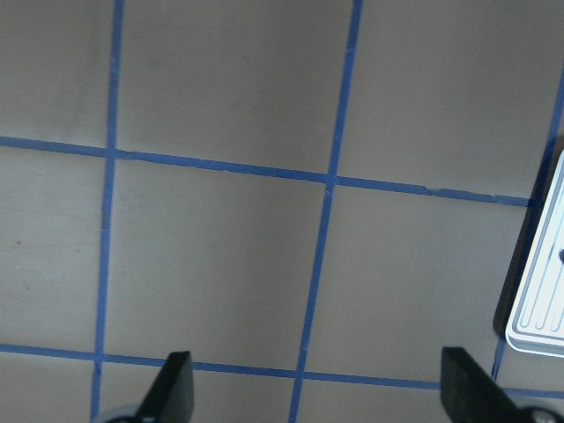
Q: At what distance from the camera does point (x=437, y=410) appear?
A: 51.2 cm
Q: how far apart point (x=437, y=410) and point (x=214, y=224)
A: 36.3 cm
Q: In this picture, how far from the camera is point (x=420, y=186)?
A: 45.2 cm
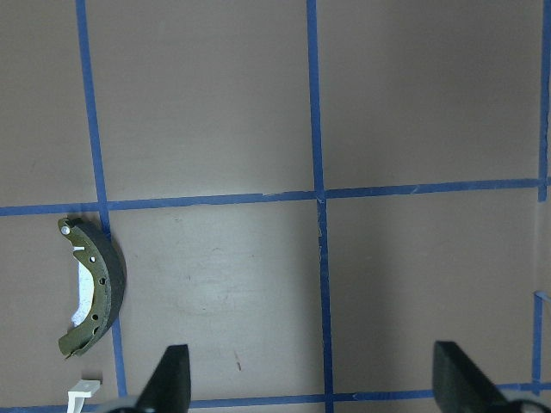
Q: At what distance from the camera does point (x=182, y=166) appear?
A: 43.6 cm
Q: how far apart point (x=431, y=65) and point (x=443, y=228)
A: 17.5 cm
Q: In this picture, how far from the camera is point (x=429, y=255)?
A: 44.5 cm
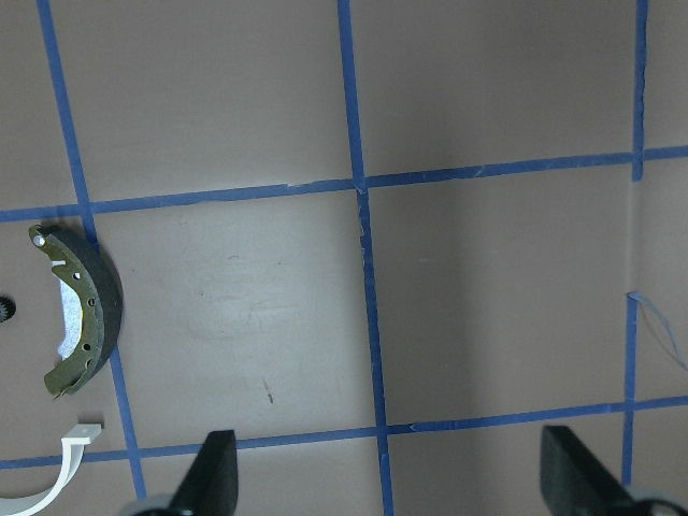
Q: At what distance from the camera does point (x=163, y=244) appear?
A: 44.2 cm
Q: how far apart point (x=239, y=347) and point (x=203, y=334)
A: 3.5 cm
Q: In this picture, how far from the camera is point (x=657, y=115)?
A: 42.5 cm
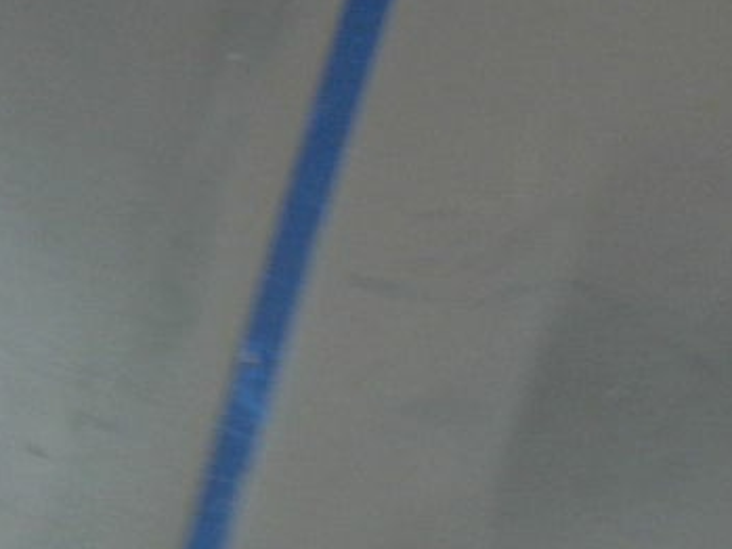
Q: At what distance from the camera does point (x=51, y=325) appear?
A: 21.5 cm
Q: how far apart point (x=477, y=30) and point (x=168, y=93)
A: 6.7 cm
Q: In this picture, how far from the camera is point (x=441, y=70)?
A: 21.2 cm
